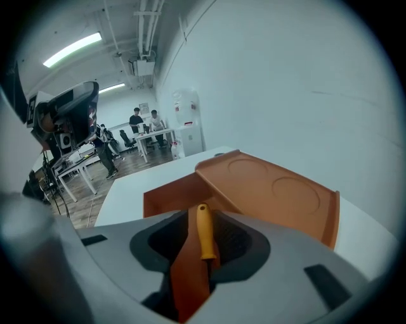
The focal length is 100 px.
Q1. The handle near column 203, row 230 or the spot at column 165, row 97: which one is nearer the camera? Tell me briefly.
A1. The handle near column 203, row 230, it seems.

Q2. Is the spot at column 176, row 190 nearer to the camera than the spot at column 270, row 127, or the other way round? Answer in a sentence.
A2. The spot at column 176, row 190 is nearer the lens.

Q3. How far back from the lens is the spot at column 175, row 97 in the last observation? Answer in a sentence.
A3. I'd say 1.022 m.

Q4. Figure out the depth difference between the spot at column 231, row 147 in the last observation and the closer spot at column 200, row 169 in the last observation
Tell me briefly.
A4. About 0.660 m further away.

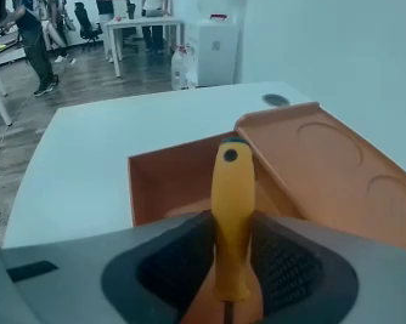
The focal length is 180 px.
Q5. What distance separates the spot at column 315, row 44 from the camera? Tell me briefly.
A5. About 0.530 m from the camera.

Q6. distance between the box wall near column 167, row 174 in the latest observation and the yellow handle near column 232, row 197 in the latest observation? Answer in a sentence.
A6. My estimate is 0.121 m.

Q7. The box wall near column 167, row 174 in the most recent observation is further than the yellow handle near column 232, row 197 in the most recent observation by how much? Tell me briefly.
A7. Something like 0.106 m.

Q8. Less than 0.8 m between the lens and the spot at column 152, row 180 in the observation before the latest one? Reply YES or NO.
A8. YES.

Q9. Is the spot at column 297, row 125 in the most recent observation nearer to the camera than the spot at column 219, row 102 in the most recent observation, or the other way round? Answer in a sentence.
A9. The spot at column 297, row 125 in the most recent observation is nearer.

